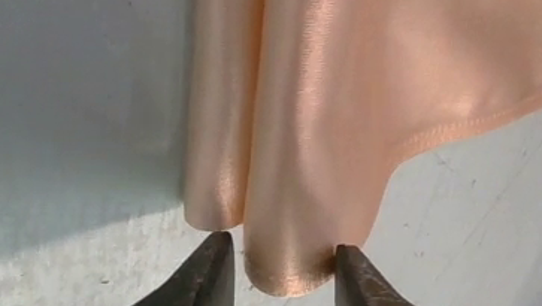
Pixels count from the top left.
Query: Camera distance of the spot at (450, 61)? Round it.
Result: 19 cm
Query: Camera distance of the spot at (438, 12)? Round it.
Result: 18 cm
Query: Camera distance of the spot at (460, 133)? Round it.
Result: 22 cm
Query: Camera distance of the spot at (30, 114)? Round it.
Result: 12 cm
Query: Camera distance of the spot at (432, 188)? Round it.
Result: 24 cm
